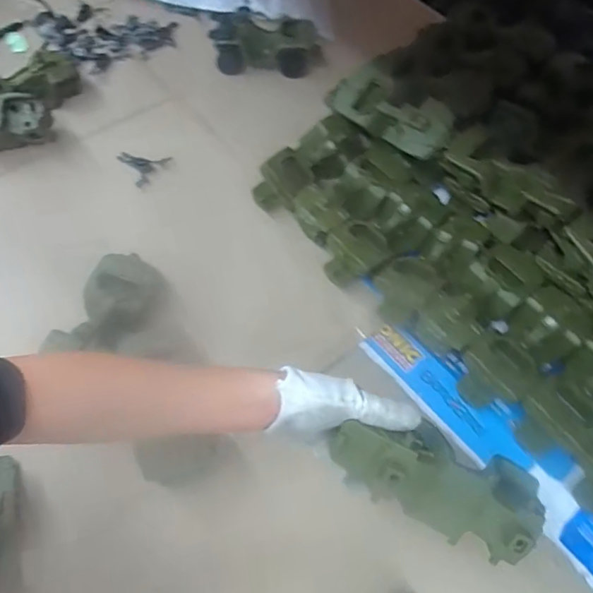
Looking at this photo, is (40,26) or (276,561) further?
(40,26)

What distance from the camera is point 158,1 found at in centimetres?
100.8

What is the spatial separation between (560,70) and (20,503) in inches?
36.21

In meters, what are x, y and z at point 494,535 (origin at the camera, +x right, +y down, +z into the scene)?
(0.165, 0.199, 0.430)

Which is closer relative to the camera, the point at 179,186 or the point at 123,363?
the point at 123,363

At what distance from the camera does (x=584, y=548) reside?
55.5 cm

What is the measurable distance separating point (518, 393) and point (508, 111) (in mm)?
378

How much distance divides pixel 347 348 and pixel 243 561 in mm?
275

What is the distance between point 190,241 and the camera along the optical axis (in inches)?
30.98

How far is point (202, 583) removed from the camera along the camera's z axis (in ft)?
1.79

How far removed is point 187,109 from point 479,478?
0.74 m

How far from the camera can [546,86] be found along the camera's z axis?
791 millimetres

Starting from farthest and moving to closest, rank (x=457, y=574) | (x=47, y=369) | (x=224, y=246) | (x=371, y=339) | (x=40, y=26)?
(x=40, y=26)
(x=224, y=246)
(x=371, y=339)
(x=457, y=574)
(x=47, y=369)

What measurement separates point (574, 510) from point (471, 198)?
1.323ft

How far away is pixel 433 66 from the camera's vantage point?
80.7 cm

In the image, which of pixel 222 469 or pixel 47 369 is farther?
pixel 222 469

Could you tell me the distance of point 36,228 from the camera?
0.81 m

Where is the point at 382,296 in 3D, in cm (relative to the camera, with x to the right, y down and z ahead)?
(11.2, 0.0, 67.5)

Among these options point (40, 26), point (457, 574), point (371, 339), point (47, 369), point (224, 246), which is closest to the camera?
point (47, 369)

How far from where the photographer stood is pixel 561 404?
22.26 inches

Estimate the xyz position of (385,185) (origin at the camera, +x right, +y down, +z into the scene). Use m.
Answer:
(0.125, -0.156, 0.723)

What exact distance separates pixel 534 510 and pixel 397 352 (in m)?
0.27

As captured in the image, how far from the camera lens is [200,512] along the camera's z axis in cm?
57.5
